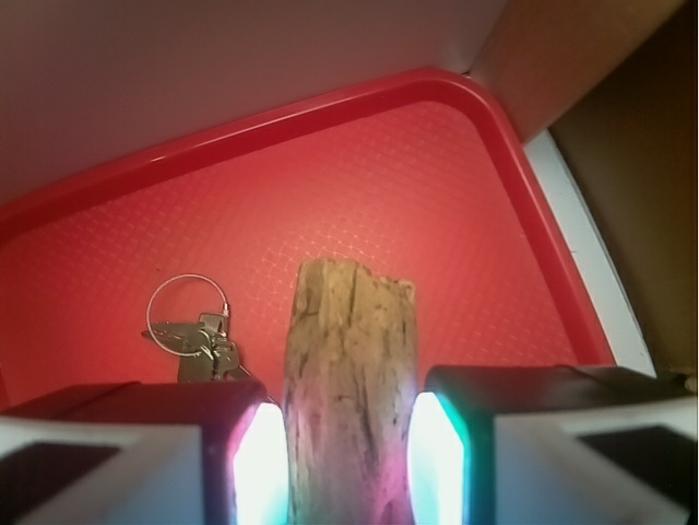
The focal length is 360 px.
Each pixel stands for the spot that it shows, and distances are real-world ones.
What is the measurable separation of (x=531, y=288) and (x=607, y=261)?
0.069 meters

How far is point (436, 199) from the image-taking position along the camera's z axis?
256 mm

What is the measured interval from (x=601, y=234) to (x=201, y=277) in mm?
292

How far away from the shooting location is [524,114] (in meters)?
0.237

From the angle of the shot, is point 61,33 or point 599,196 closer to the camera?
point 61,33

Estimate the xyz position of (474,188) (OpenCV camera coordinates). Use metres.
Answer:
(0.103, -0.057, 0.259)

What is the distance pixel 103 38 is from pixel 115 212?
0.394 ft

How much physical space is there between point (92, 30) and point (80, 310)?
0.557 feet

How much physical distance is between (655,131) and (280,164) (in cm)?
23.5

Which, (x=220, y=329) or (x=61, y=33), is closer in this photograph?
(x=61, y=33)

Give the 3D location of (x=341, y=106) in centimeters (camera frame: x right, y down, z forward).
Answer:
(0.7, -11.4, 25.2)

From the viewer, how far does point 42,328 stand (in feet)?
0.749

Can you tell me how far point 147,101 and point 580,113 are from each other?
11.05 inches

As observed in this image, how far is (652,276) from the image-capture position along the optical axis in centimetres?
23.4

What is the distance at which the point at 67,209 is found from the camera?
238 mm

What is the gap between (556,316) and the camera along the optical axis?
0.817 feet

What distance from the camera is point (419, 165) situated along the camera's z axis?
259 mm

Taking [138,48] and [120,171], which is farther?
[120,171]

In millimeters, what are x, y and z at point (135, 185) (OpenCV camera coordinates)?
(-136, -57, 244)

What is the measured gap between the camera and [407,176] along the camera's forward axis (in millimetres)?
258

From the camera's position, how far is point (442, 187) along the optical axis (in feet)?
0.846
